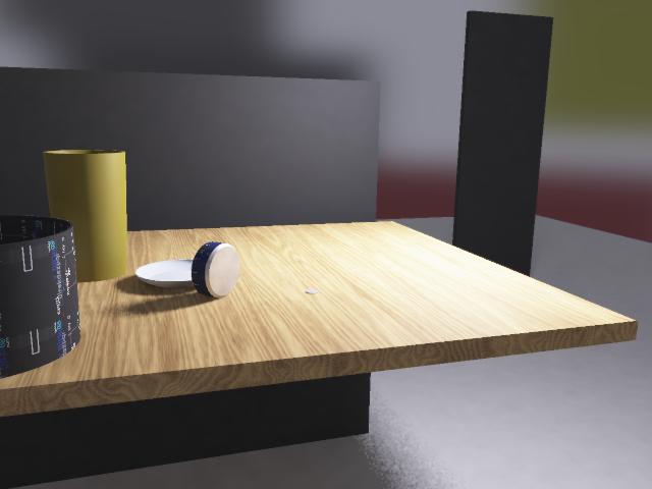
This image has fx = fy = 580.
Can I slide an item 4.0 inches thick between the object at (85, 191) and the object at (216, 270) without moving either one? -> Yep
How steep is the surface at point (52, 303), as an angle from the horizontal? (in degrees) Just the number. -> 90
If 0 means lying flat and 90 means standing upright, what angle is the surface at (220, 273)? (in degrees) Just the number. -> 90
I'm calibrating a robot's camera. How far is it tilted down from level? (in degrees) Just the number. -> 12
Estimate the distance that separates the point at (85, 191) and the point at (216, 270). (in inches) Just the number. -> 10.4
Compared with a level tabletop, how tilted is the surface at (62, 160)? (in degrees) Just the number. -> 89
